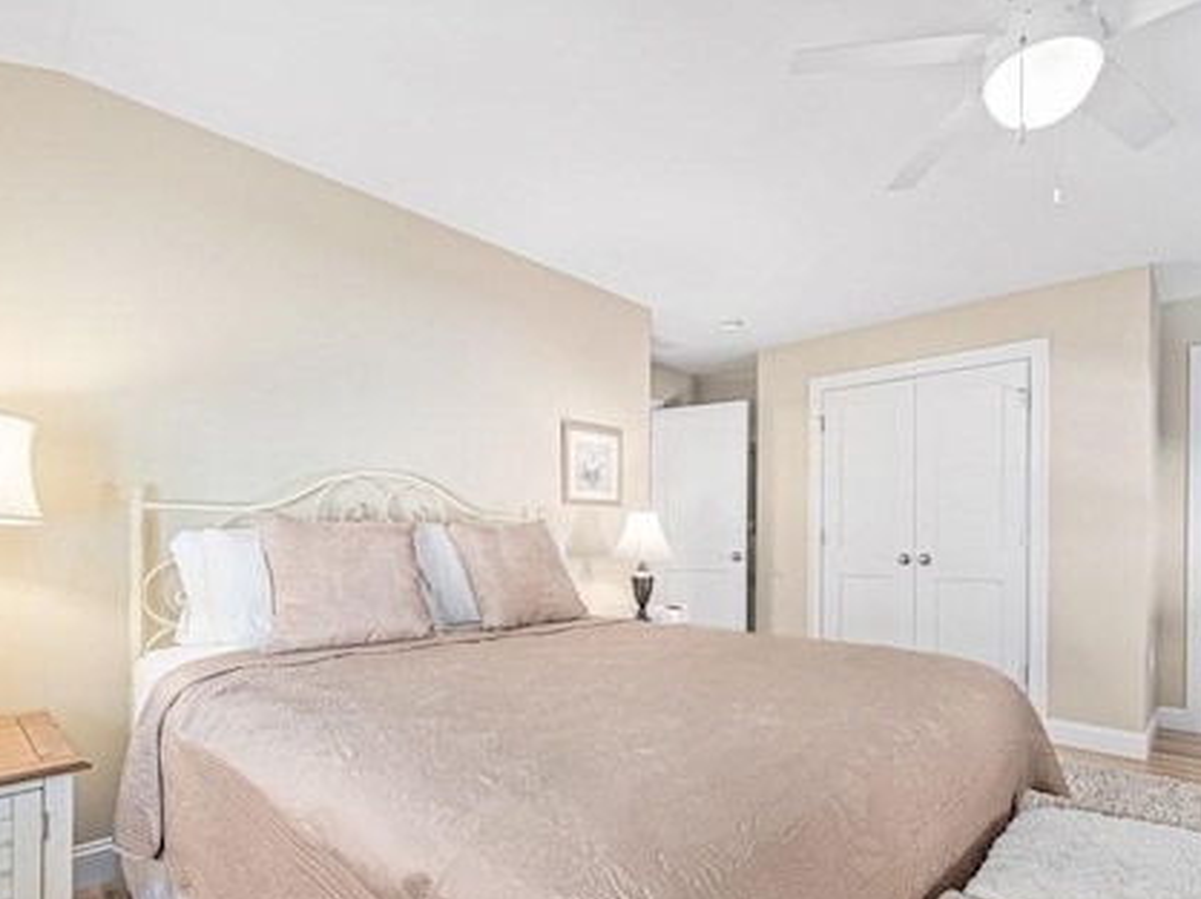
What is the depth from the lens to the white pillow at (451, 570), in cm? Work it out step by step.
Edges: (428, 523), (460, 628)
Actual size parallel to the image plane ~ 40.0 cm
Size in pixels = sqrt((460 - 428)**2 + (628 - 523)**2) = 110 px
Focal length ~ 700 px
Depth = focal length * actual size / size in pixels = 700 * 40.0 / 110 = 254.5 cm
